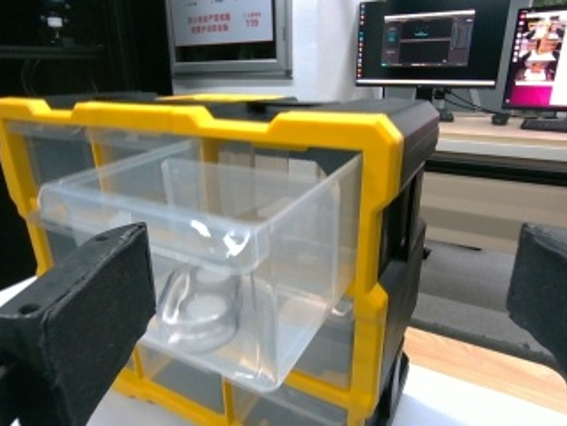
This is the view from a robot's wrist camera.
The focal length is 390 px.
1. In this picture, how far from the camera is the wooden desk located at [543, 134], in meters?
1.243
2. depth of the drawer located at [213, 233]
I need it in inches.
5.1
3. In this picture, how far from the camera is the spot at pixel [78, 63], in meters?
1.440
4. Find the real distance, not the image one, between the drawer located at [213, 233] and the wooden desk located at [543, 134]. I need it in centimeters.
144.7
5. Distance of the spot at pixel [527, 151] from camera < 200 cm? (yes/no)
Yes
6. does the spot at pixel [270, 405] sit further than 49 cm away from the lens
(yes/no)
No
